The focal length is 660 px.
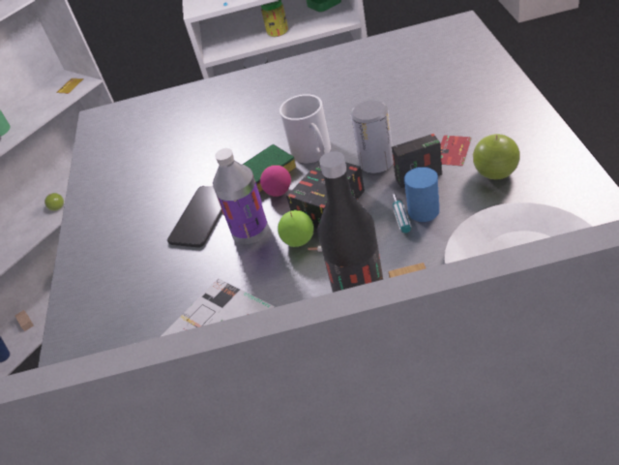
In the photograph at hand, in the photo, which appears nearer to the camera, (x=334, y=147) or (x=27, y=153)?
(x=334, y=147)

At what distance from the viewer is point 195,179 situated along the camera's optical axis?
1309 mm

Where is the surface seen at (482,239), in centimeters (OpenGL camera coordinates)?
(27.6, -1.2, -104.7)

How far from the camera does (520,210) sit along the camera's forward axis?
1065mm

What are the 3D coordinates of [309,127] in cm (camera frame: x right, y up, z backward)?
(-0.1, 19.6, -122.3)

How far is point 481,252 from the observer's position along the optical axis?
3.388 feet

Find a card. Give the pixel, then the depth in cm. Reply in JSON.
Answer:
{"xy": [455, 149], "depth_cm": 122.6}

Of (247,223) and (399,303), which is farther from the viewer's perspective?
(247,223)

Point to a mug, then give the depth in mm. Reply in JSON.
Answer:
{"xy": [306, 130], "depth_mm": 1226}

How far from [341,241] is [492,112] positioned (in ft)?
1.975

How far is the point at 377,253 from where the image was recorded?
88.6 cm

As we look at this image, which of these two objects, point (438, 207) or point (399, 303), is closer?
point (399, 303)

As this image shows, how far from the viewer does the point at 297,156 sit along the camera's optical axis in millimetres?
1278

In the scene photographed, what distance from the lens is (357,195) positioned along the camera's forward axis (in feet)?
3.846

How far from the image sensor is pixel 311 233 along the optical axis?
1.105 metres

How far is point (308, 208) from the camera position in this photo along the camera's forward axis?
1.118 m

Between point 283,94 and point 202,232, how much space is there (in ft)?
1.460

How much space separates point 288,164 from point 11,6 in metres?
1.098

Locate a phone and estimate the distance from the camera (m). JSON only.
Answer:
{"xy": [196, 219], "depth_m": 1.210}

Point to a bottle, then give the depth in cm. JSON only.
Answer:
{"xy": [346, 231], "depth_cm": 83.1}

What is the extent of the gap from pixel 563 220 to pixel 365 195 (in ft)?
1.112
